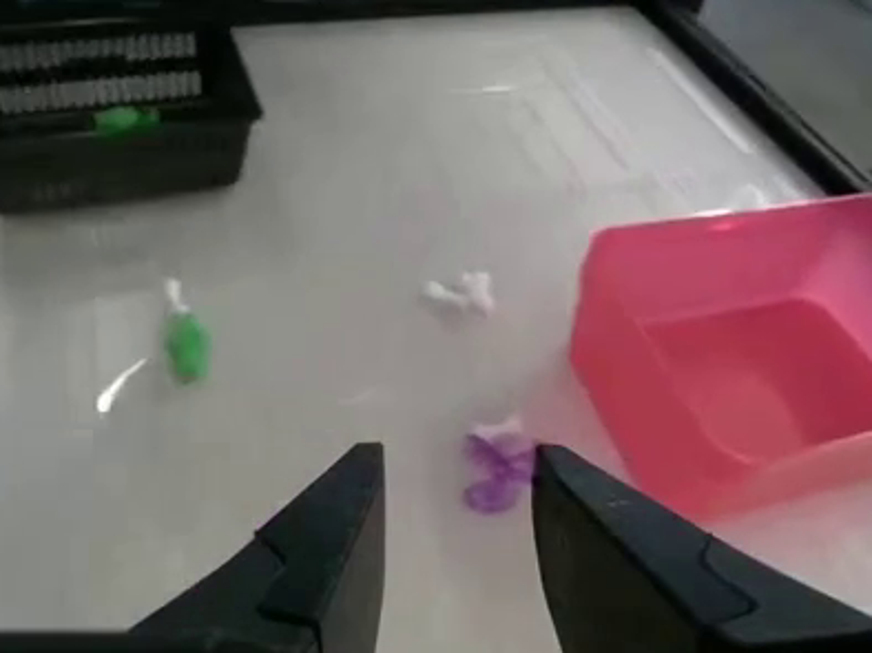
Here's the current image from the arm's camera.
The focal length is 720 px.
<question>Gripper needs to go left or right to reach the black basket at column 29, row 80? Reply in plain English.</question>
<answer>The black basket at column 29, row 80 is positioned to the gripper's left.</answer>
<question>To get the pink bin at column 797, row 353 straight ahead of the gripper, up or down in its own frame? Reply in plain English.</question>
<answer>For pointing at the pink bin at column 797, row 353, the required vertical shift in the gripper frame is down.</answer>
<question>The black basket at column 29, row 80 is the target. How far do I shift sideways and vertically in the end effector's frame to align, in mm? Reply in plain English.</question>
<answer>Aligning the claw with the black basket at column 29, row 80 in the gripper frame takes 235mm left and 63mm up.</answer>
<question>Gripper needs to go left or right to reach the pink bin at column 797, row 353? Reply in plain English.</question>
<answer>The pink bin at column 797, row 353 is positioned to the gripper's right.</answer>
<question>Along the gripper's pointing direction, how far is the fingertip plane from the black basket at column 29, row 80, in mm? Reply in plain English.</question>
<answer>The approach depth from the fingertips to the black basket at column 29, row 80 is about 358mm.</answer>
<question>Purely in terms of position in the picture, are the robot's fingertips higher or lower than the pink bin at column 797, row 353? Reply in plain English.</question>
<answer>In the picture, the robot's fingertips appear lower than the pink bin at column 797, row 353.</answer>
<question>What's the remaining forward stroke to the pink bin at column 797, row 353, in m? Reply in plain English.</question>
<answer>The approach-axis offset between the TCP and the pink bin at column 797, row 353 is 0.263m.</answer>
